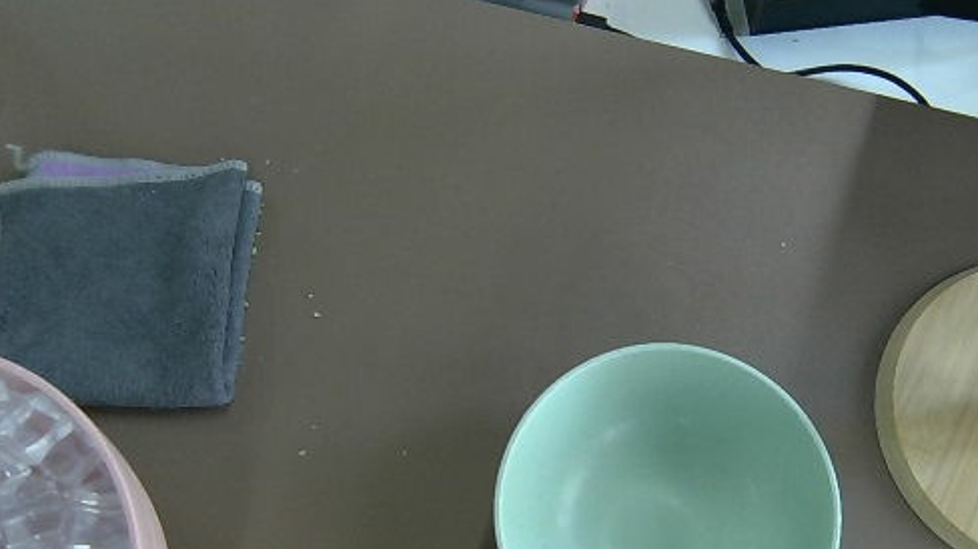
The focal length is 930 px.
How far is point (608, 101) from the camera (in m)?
0.474
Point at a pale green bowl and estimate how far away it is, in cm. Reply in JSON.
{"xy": [670, 503], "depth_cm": 40.5}
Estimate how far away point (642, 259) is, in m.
0.451
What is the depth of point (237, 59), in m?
0.483
